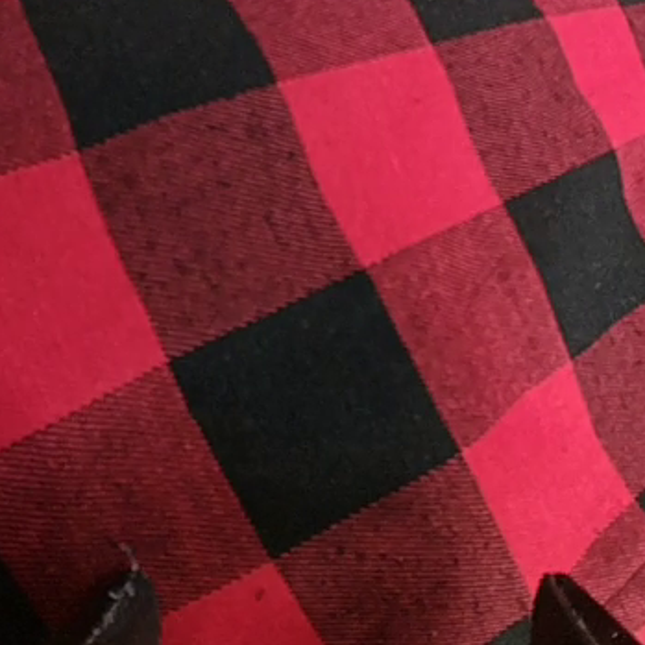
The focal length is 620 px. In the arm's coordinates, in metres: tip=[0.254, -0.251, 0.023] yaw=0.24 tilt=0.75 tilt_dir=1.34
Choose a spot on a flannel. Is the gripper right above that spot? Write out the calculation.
Flannel: at (372, 226)
Spot straight below the gripper: (325, 598)
Error right in the image ~ 0.009 m
Error up in the image ~ 0.069 m
Image right, in the arm's axes = (cos(yaw), sin(yaw)) = (cos(0.24), sin(0.24)) = (0.971, 0.238)
Image up, in the arm's axes = (-sin(yaw), cos(yaw)) = (-0.238, 0.971)
Move = error right * image right + error up * image up = 0.009 * (0.971, 0.238) + 0.069 * (-0.238, 0.971) = (-0.008, 0.069) m
New position = tip + move = (0.254, -0.251) + (-0.008, 0.069) = (0.246, -0.182) m
Length of the move = sqrt((-0.008)**2 + 0.069**2) = 0.069 m
Lined up (within 0.02 m)? 0.069 >= 0.02, so no
